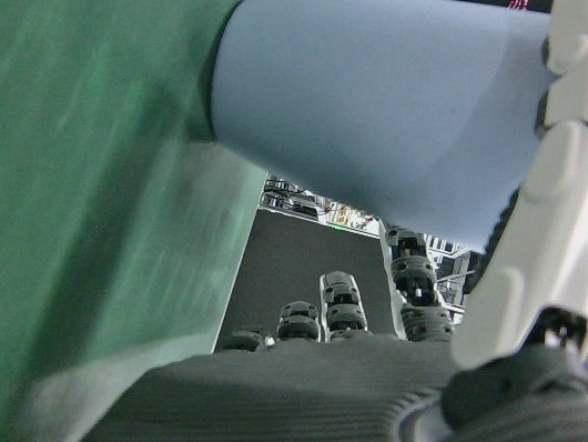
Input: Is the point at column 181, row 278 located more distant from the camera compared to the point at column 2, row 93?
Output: Yep
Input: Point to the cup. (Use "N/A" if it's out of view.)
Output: column 387, row 107
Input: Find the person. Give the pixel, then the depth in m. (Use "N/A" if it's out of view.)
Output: N/A
